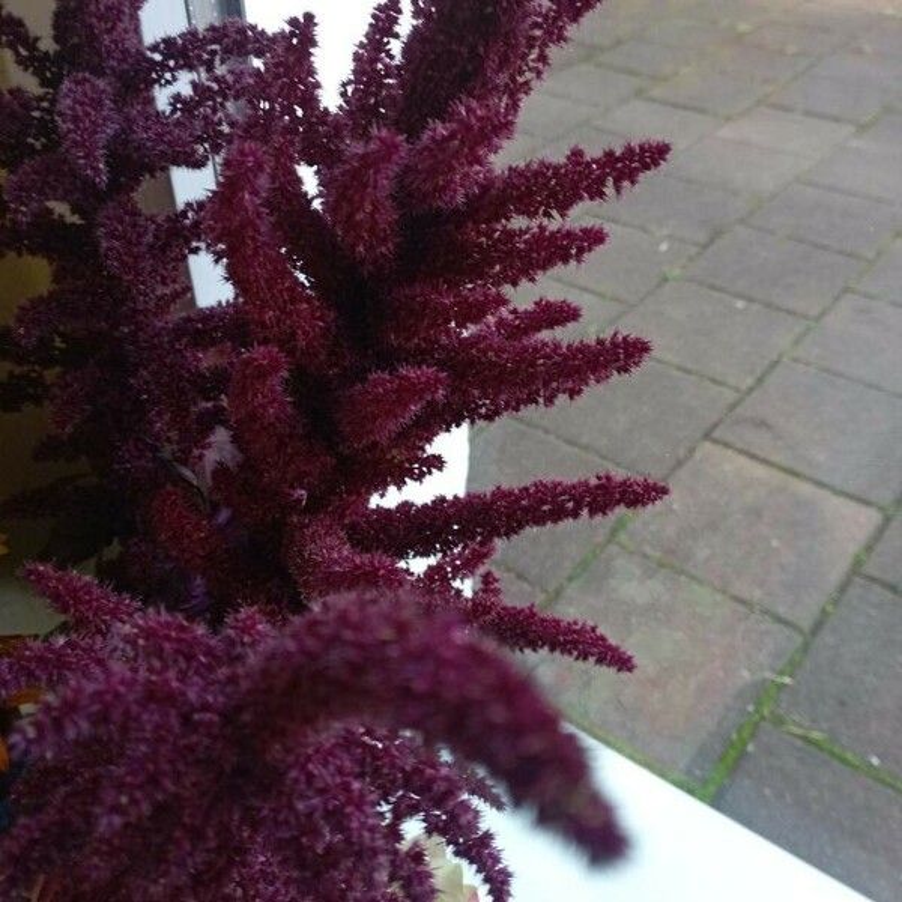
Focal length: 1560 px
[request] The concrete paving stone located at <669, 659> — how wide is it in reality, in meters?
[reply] I'd estimate 0.280 m.
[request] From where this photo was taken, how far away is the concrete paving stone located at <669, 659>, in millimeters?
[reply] It's roughly 2025 mm from the lens.
